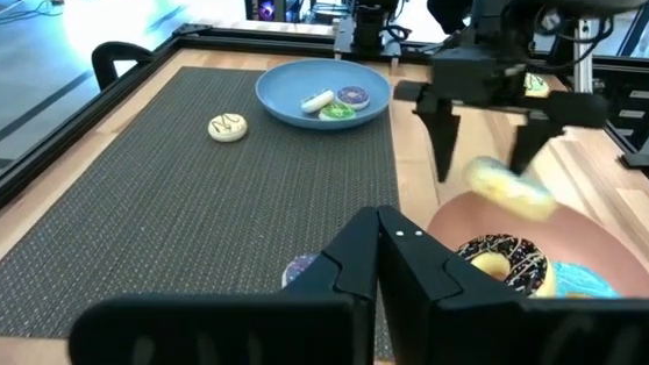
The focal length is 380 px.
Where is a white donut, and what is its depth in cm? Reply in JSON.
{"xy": [508, 186], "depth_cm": 32.9}
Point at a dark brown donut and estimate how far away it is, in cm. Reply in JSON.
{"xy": [504, 260], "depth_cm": 29.3}
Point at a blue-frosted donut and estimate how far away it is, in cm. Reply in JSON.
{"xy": [575, 281], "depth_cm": 29.8}
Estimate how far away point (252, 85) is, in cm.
62.9
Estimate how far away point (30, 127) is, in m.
2.041
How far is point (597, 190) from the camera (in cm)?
45.3
